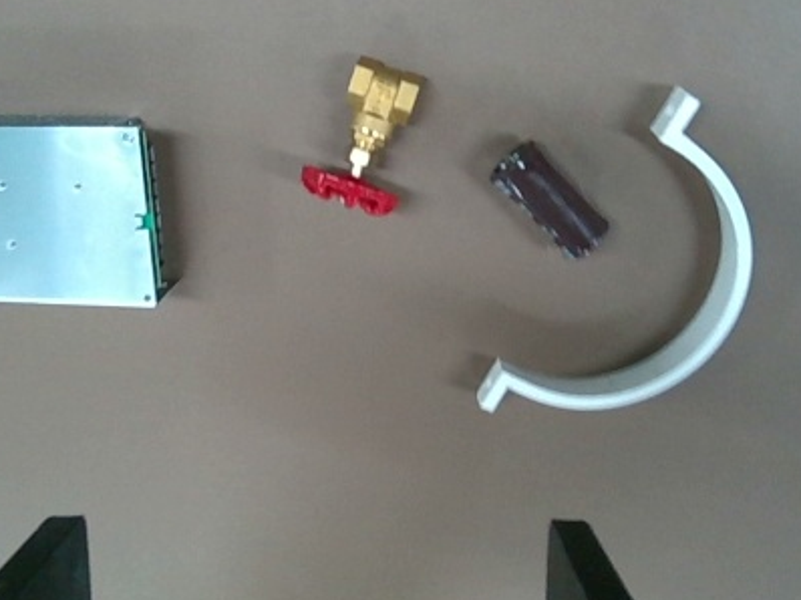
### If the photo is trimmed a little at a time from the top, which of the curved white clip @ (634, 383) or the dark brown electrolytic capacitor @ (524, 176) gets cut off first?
the dark brown electrolytic capacitor

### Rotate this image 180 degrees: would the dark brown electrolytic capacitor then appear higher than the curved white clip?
no

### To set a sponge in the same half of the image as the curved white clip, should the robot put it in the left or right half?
right

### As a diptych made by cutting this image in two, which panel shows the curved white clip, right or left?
right

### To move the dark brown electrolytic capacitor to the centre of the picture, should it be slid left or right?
left

